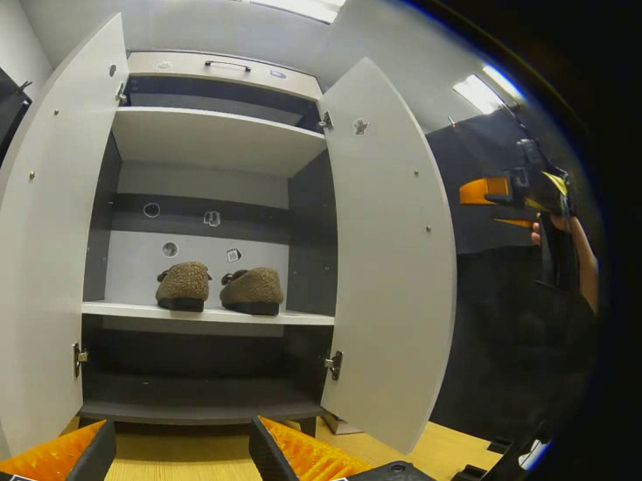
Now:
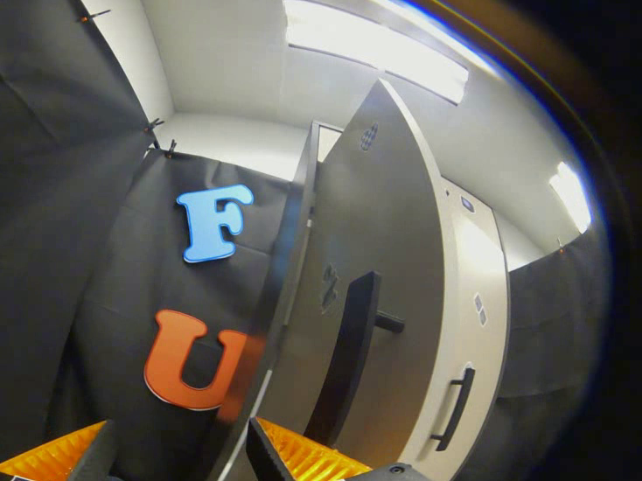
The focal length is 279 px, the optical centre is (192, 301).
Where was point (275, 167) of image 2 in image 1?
hidden
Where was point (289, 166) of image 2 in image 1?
hidden
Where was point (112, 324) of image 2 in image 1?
hidden
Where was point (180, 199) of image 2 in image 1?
hidden
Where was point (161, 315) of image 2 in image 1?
hidden
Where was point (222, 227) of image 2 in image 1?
hidden
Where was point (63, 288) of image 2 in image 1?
out of view
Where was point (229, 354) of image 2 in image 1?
hidden
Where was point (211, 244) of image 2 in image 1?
hidden
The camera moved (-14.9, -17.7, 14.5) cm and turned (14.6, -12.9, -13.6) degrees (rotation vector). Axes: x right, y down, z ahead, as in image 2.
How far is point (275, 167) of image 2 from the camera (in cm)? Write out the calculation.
Match in image 1: hidden, so can't triangulate
Depth by eye: about 151.0 cm
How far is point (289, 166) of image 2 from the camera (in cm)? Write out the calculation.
Match in image 1: hidden, so can't triangulate
Depth by eye: about 149.9 cm
